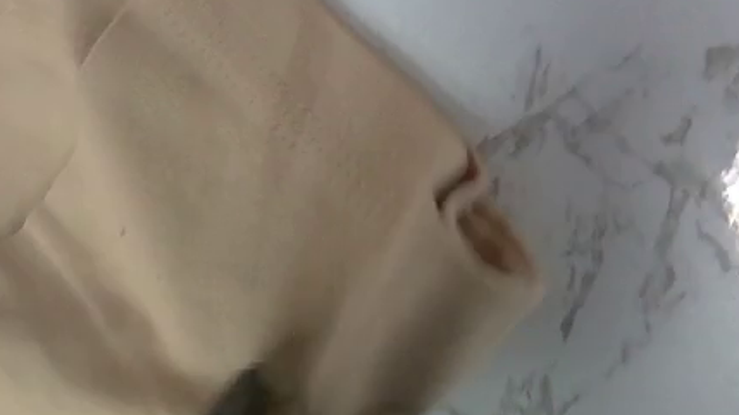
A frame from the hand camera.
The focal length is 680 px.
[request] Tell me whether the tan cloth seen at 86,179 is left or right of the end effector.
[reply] left
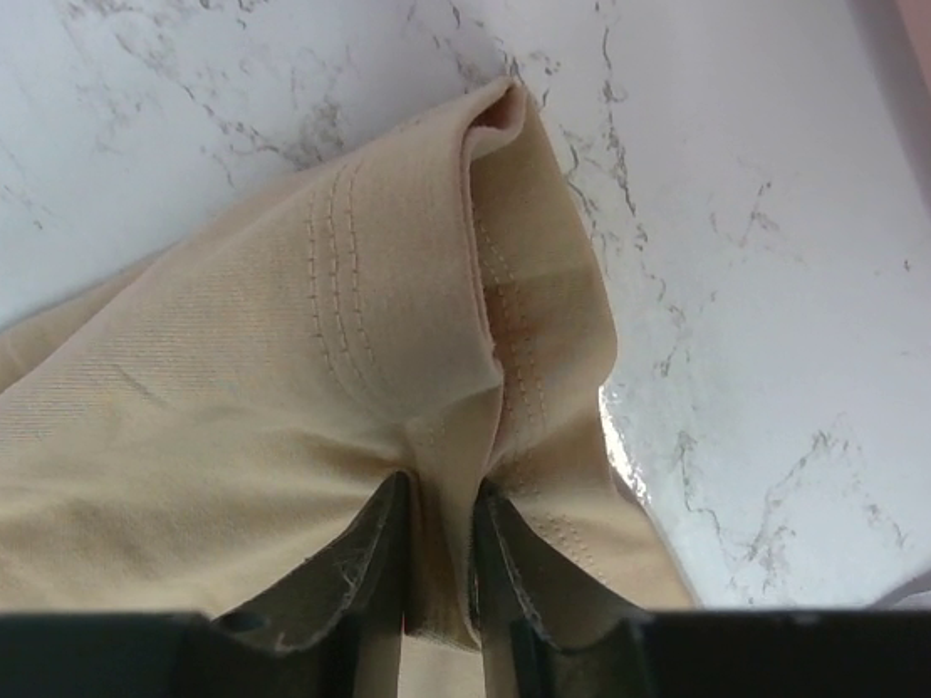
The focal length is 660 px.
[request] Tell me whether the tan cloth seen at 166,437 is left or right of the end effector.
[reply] left
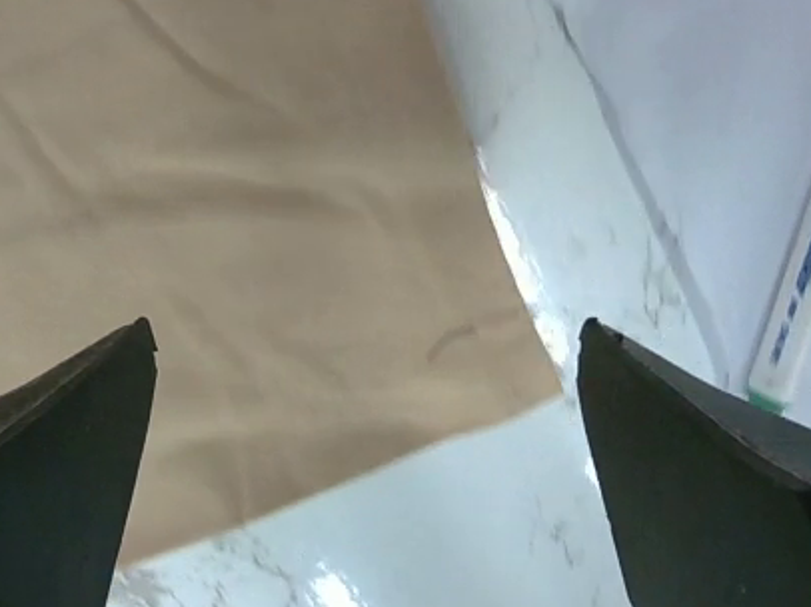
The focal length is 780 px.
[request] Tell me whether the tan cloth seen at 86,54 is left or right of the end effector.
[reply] left
